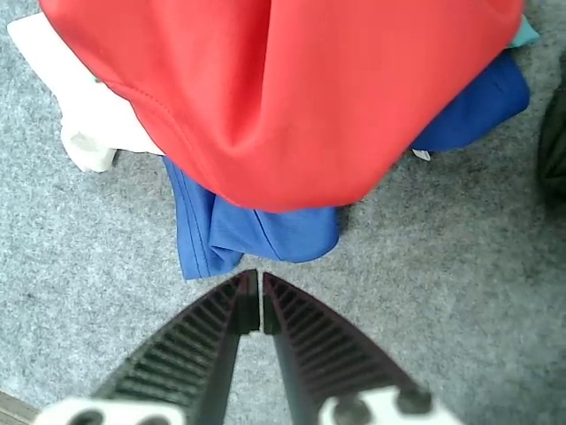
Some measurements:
[request] what is distance of the white garment seen at (80, 116) to the camera
[reply] about 22.8 cm
[request] Estimate the distance from the camera to the spot at pixel (54, 25).
[reply] about 15.3 cm
[request] Find the distance between the spot at pixel (147, 64) and the camera.
[reply] about 14.4 cm
